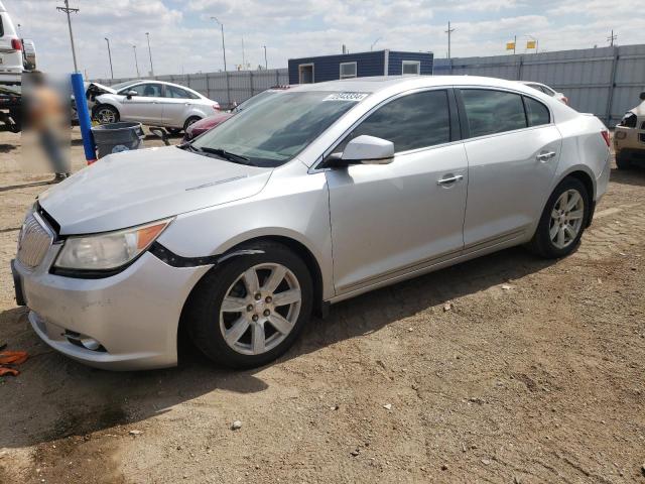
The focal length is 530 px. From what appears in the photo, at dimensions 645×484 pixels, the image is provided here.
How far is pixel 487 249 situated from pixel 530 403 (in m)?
1.68

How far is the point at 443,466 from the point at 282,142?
218 centimetres

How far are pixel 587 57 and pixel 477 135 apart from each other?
732 inches

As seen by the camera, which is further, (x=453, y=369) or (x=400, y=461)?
(x=453, y=369)

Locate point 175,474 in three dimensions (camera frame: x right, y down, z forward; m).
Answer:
(-0.66, 1.04, 2.37)

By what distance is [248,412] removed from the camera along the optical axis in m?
2.79

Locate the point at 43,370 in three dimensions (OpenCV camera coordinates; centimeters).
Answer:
(-168, 77, 319)

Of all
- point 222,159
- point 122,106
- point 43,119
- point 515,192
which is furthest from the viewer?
point 122,106

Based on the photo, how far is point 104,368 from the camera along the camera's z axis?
281cm

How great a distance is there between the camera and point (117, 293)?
8.65ft

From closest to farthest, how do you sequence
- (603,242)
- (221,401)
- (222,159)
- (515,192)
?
(221,401), (222,159), (515,192), (603,242)

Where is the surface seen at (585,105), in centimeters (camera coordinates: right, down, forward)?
(975, -507, 1966)

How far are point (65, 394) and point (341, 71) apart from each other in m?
23.2

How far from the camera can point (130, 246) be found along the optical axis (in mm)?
2676

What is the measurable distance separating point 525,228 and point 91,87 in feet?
45.1

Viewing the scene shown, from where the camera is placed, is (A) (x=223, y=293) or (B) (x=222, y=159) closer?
(A) (x=223, y=293)

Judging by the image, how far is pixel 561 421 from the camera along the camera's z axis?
8.83 ft

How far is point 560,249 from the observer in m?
4.89

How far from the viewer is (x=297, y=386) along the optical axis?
9.89ft

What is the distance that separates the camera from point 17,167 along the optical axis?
33.3 feet

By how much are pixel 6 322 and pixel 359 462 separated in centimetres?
281

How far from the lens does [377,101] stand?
3.61 metres

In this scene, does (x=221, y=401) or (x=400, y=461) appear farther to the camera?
(x=221, y=401)
